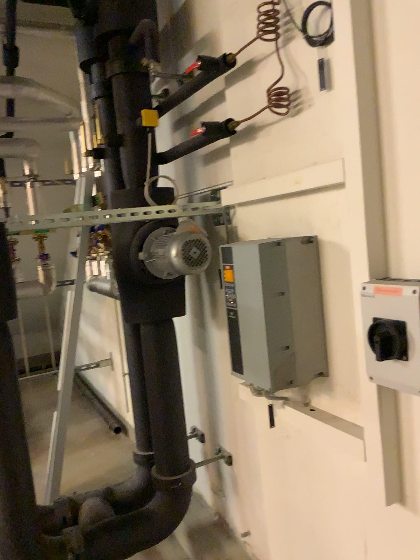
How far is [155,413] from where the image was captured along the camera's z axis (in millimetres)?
2025

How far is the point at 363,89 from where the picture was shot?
1.07m

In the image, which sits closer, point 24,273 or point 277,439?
point 277,439

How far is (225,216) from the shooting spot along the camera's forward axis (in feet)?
6.23

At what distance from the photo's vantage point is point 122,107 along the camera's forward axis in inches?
75.7

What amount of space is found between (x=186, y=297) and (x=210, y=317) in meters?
0.20

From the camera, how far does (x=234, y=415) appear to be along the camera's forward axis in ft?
6.80

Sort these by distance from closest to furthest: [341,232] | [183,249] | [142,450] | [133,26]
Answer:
[341,232] < [183,249] < [133,26] < [142,450]

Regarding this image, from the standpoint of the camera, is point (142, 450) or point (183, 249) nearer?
point (183, 249)

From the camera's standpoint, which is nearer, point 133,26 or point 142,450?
point 133,26

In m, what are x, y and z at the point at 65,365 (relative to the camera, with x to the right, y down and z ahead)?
(-1.05, 0.67, 3.41)

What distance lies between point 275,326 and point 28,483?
1.15 m

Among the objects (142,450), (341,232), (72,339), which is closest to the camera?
(341,232)

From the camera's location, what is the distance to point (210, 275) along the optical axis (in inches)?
81.3

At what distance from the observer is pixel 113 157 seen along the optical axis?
82.9 inches

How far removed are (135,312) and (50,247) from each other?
2926mm

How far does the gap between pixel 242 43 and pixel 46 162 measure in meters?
2.61

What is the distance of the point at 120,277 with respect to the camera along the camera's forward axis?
1.86 meters

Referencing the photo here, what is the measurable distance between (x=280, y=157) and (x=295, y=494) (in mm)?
1141

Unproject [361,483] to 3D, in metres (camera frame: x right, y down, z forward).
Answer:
(0.42, 0.59, 1.30)

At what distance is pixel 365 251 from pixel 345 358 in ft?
1.12

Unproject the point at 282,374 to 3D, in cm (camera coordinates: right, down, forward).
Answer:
(20, 28, 129)

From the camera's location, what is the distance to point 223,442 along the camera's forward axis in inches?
87.4
